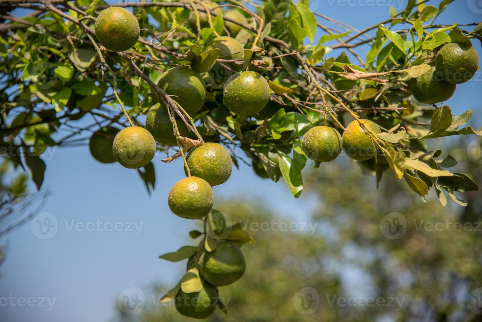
Prompt: What's the depth to the fruit stem located at 179,144 (centimetres)? Round it. Return JSON.
Response: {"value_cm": 78}

Prompt: What's the camera's distance to the green leaf located at 426,169 (centimetres)? Round it. Return JSON.
Response: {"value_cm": 79}

Prompt: what's the real distance the green leaf located at 426,169 to the small green fruit located at 184,87
Measure in centimetres. Round it. Return JSON.
Response: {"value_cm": 35}

Prompt: I'd like to know which is nearer the camera: pixel 470,63 or pixel 128,82. Return JSON.
Response: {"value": "pixel 470,63"}

Prompt: distance from camera to the small green fruit located at 184,87 (centimetres)? Round it. Return JSON.
Response: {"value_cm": 83}

Prompt: how far away is the fruit stem located at 179,144 from pixel 327,152
Measure in centimetres. Round it. Return JSON.
Response: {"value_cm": 20}

